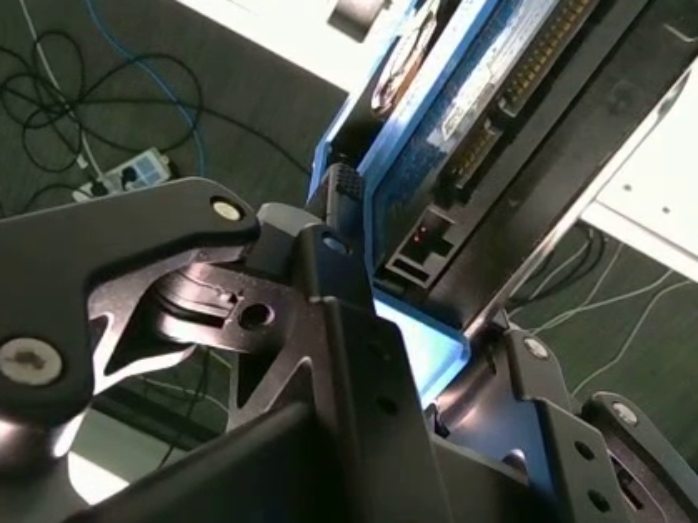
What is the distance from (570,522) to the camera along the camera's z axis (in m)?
0.086

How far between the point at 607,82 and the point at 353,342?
2.74 inches

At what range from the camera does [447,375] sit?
13.8 centimetres

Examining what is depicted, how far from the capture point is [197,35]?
132.7 cm

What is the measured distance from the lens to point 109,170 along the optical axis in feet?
4.872

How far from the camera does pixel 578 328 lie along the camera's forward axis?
1597 millimetres

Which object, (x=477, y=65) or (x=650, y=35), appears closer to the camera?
(x=650, y=35)

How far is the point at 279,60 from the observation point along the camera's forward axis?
1340 mm

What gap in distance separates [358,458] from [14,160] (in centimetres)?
161.7

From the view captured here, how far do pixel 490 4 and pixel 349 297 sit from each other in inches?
2.90

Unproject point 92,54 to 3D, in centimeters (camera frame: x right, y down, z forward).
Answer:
(-53.0, -42.8, 135.9)

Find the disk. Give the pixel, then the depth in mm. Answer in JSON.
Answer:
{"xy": [543, 69], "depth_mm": 122}

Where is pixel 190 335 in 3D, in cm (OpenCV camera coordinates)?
(-2.8, 1.3, 11.5)

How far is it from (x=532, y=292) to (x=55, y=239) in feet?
5.071

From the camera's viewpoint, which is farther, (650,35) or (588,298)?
(588,298)

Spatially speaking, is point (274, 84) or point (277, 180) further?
point (277, 180)

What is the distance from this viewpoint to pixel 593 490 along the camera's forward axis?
0.307ft

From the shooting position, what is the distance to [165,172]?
4.830 ft
